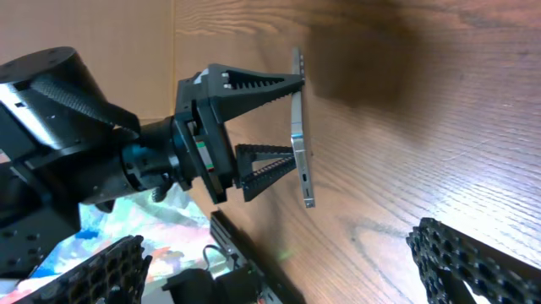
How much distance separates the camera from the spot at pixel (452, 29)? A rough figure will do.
0.21 m
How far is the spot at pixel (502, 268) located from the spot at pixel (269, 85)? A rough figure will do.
0.18 m
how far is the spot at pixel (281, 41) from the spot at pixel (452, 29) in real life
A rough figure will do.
0.23 m
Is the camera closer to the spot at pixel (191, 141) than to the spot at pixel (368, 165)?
yes
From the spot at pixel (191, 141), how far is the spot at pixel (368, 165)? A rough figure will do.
0.19 m
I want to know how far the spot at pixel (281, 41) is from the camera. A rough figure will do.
0.39 m
